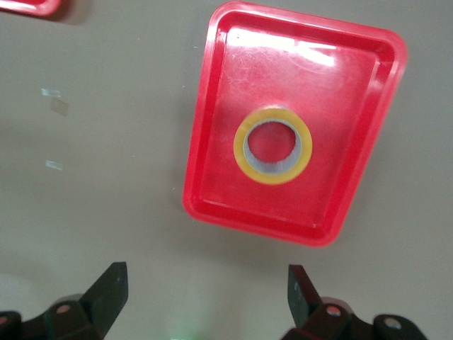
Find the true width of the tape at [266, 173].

Roughly 0.112 m.

